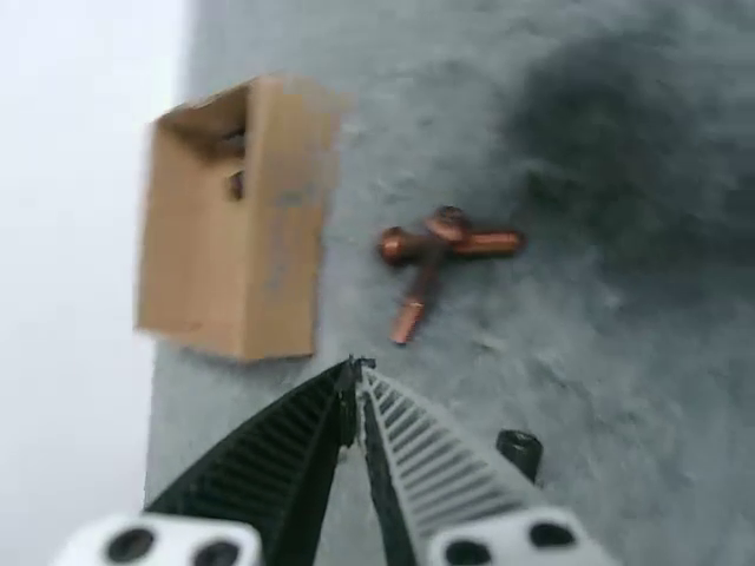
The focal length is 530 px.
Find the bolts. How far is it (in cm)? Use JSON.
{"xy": [439, 255], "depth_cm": 23.8}
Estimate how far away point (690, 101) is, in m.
0.18
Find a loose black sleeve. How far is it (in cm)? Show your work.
Location: (519, 448)
Edges: (502, 430), (539, 464)
Size in the image = √((539 - 502)² + (464 - 430)²) = 50 px
True size ≈ 1.9 cm
Depth = focal length × true size / size in the image = 530 × 1.9 / 50 = 20.1 cm
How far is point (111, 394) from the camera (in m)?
0.46
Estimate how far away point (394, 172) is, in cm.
28.1
